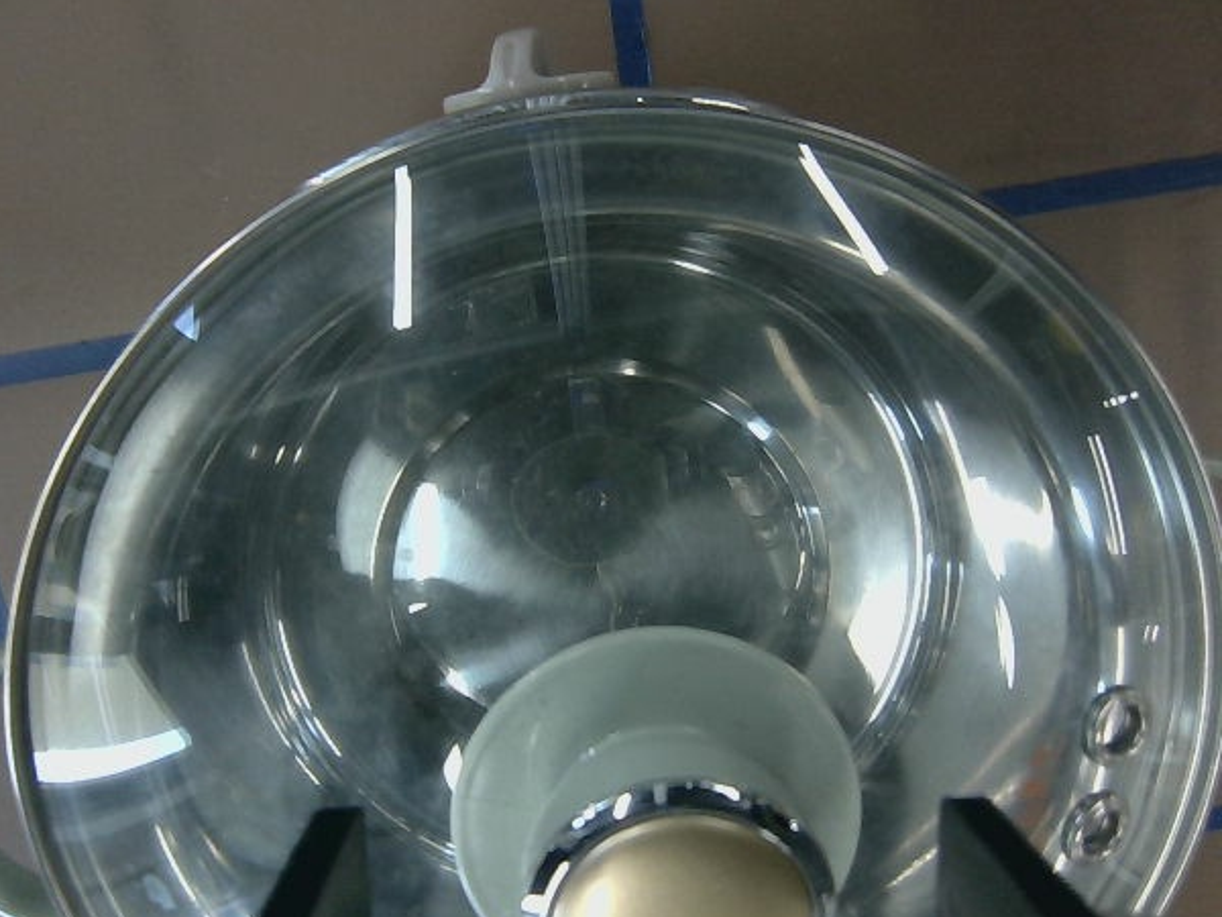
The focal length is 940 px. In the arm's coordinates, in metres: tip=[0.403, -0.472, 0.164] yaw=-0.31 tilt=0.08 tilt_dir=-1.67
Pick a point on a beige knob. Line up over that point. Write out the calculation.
Beige knob: pixel (677, 889)
Where the gripper would land: (646, 820)
Gap right in the image ≈ 0.003 m
Gap up in the image ≈ 0.005 m (measured parallel to the ground, though from here the point appears below the landing spot)
Image right, in the arm's axes = (cos(yaw), sin(yaw)) = (cos(-0.31), sin(-0.31)) = (0.952, -0.305)
Image up, in the arm's axes = (-sin(yaw), cos(yaw)) = (0.305, 0.952)
Move = gap right · image right + gap up · image up = 0.003 · (0.952, -0.305) + 0.005 · (0.305, 0.952) = (0.004, 0.004) m
Target = tip + move = (0.403, -0.472) + (0.004, 0.004) = (0.407, -0.468) m
Length of the move = √(0.004² + 0.004²) = 0.006 m
Lined up to begin with (within 0.02 m)? 0.006 < 0.02, so yes
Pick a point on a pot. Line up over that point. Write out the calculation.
Pot: pixel (577, 365)
Where the gripper would land: (646, 820)
Gap right in the image ≈ -0.008 m
Gap up in the image ≈ 0.071 m
Image right, in the arm's axes = (cos(yaw), sin(yaw)) = (cos(-0.31), sin(-0.31)) = (0.952, -0.305)
Image up, in the arm's axes = (-sin(yaw), cos(yaw)) = (0.305, 0.952)
Move = gap right · image right + gap up · image up = -0.008 · (0.952, -0.305) + 0.071 · (0.305, 0.952) = (0.014, 0.070) m
Target = tip + move = (0.403, -0.472) + (0.014, 0.070) = (0.417, -0.402) m
Length of the move = √(0.014² + 0.070²) = 0.071 m
Lined up to begin with (within 0.02 m)? 0.071 ≥ 0.02, so no
